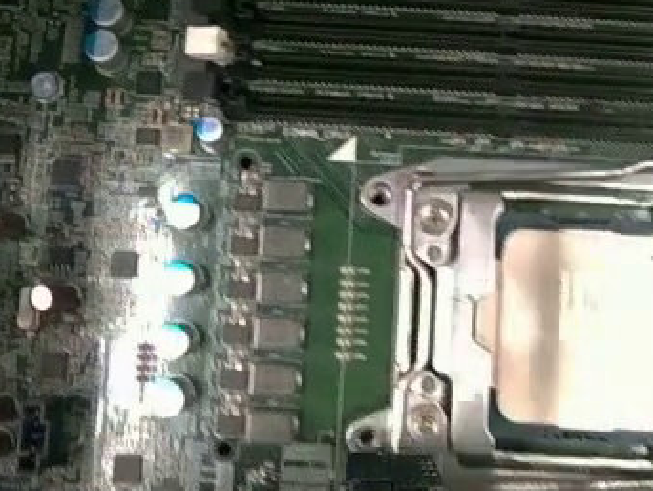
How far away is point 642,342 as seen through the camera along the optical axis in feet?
0.553

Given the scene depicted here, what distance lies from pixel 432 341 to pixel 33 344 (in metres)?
0.093

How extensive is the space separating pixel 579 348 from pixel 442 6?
0.285ft

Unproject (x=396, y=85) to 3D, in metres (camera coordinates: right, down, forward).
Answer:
(0.017, -0.039, 0.180)

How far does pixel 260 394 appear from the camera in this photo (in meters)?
0.172

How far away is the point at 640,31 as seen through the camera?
7.09 inches

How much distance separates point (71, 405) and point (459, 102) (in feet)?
0.381

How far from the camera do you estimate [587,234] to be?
17.1 cm

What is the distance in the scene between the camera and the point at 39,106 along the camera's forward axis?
0.184m

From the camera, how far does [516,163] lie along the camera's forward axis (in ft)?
0.586

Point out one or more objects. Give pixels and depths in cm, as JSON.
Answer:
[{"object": "metal-framed socket", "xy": [432, 304], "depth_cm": 17.3}, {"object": "cpu", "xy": [585, 312], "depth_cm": 16.9}]

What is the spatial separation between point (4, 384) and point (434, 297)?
4.01 inches

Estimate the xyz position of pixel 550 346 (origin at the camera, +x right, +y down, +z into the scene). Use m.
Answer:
(0.050, 0.022, 0.169)

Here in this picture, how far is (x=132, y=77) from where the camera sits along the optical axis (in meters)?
0.184

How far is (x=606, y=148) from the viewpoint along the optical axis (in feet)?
0.585
